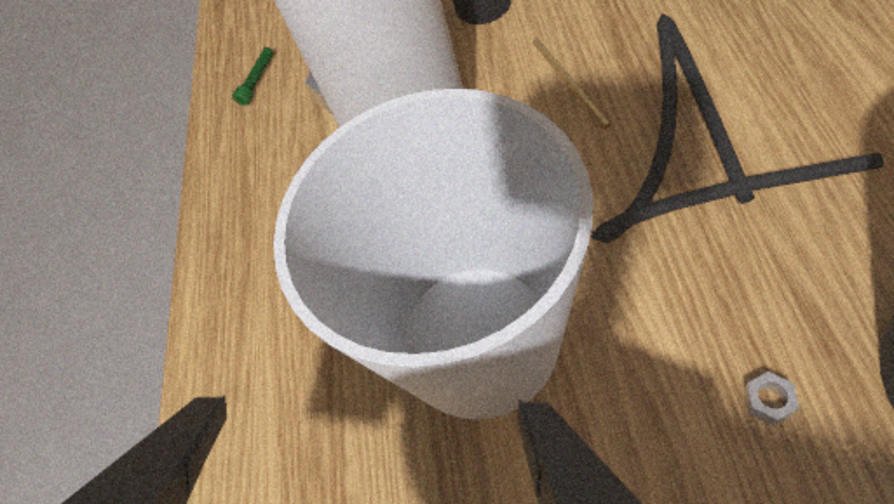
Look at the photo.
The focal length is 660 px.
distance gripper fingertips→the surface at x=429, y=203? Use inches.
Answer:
3.5 inches
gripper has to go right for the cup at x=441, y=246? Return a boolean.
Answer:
true
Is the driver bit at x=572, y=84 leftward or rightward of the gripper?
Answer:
right
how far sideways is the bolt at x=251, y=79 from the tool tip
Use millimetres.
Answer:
76 millimetres left
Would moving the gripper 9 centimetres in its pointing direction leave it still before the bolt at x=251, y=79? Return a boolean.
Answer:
true
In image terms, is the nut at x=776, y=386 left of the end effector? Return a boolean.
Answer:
false
